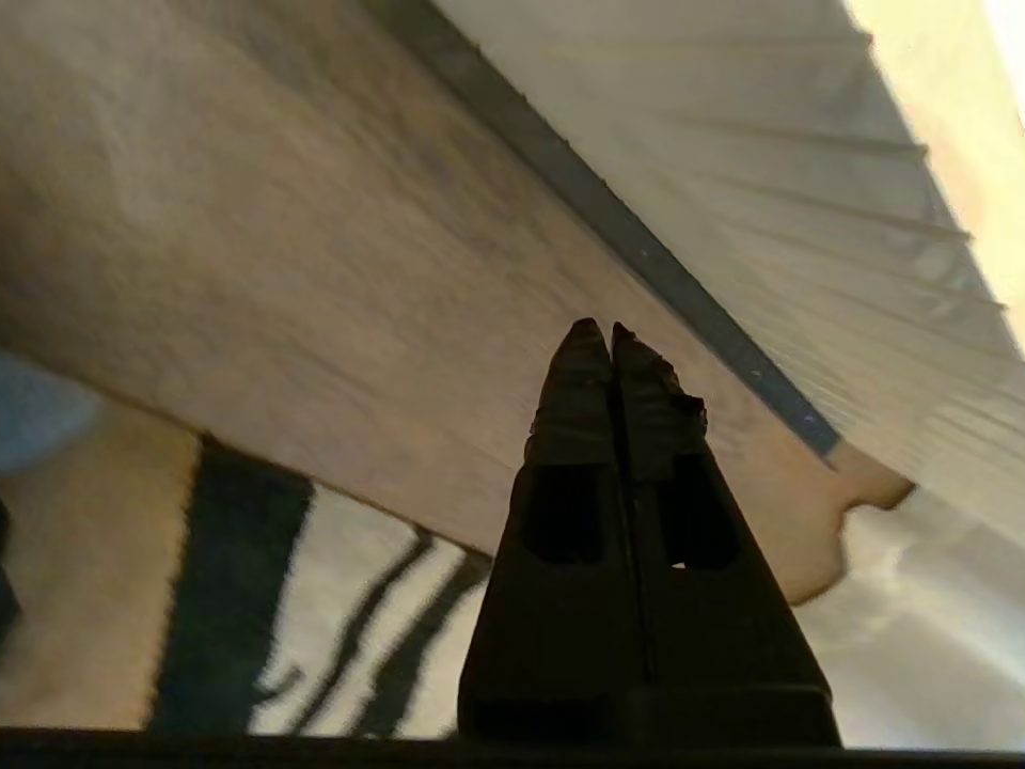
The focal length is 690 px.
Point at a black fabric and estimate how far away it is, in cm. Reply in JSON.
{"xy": [252, 498], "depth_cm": 52.3}
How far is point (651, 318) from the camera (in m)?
0.624
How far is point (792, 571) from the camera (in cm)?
87.1
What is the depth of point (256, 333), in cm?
48.1
